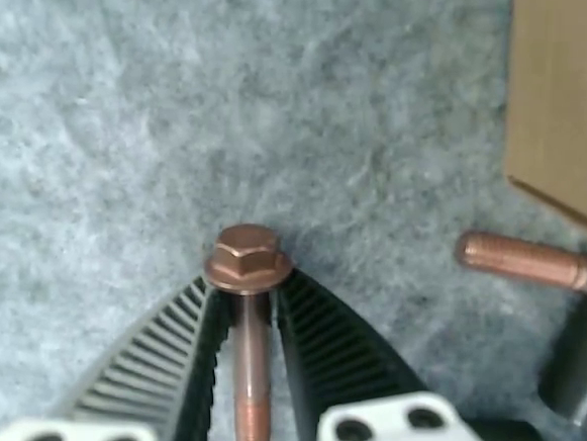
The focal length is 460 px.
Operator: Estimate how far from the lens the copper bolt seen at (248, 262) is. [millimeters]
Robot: 104
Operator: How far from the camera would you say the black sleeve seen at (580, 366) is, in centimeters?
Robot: 11.9
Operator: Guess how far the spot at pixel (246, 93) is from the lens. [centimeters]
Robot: 10.7
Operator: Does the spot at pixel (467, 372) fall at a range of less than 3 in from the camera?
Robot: no
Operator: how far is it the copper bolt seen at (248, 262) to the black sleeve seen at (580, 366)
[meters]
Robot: 0.089
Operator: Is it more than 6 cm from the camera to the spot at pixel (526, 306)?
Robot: yes
